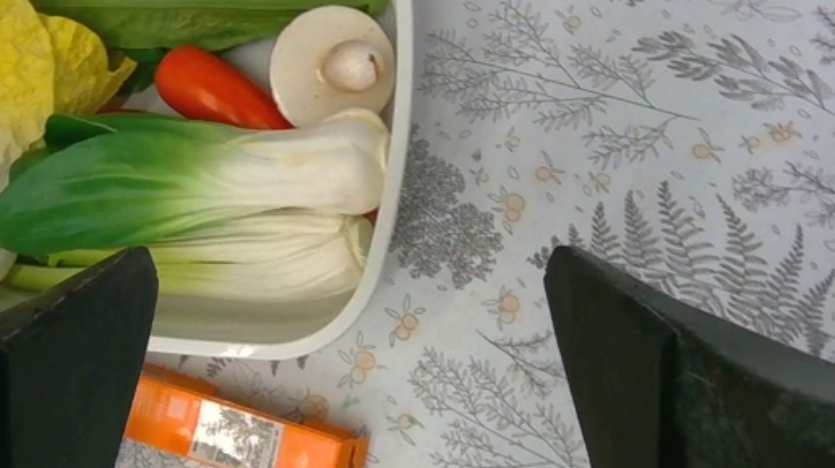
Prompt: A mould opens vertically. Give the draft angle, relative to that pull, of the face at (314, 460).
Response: 90°

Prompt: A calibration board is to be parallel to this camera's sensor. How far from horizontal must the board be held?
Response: 12°

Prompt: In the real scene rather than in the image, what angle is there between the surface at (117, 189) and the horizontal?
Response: 21°

